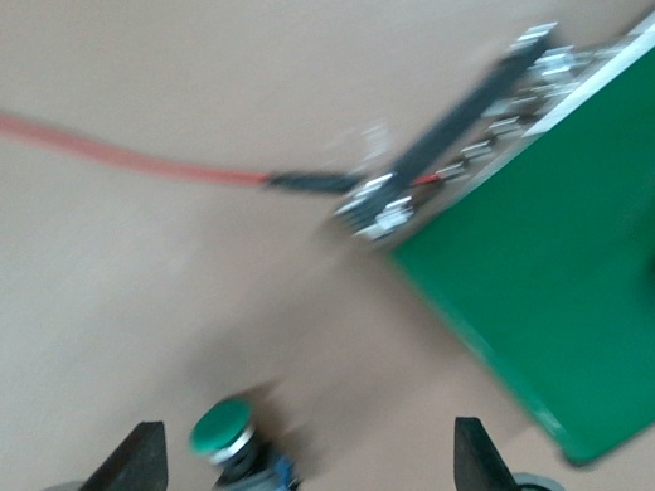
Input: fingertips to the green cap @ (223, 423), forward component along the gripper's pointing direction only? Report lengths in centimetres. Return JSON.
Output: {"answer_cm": 11.9}
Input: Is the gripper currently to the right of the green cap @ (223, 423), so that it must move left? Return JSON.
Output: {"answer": true}
